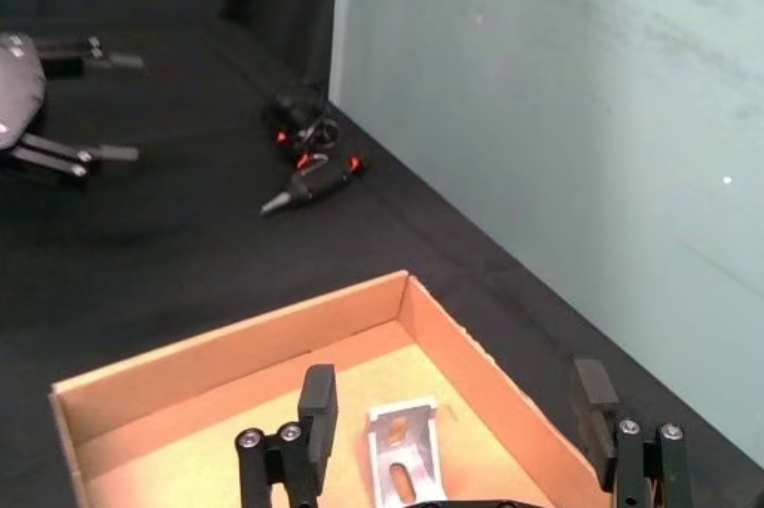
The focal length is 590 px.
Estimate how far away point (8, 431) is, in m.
0.279
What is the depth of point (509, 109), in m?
0.830
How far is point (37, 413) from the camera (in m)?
0.289
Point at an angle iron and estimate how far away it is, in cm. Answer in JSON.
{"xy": [403, 441], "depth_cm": 30.1}
